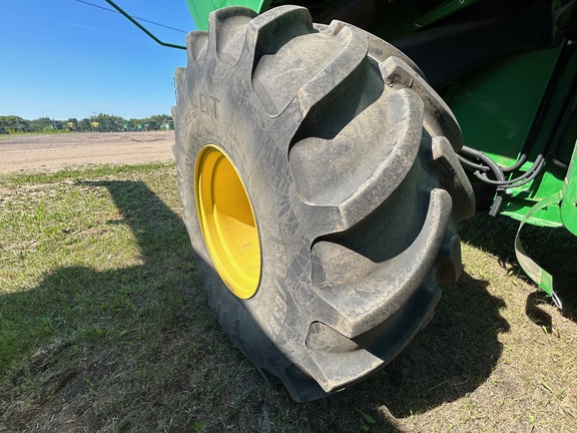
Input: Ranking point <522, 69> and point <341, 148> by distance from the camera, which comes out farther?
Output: Point <522, 69>.
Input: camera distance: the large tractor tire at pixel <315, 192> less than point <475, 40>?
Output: Yes.
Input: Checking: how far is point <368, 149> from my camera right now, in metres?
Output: 1.49 metres.
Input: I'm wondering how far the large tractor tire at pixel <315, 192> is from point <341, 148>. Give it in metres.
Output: 0.19 metres.
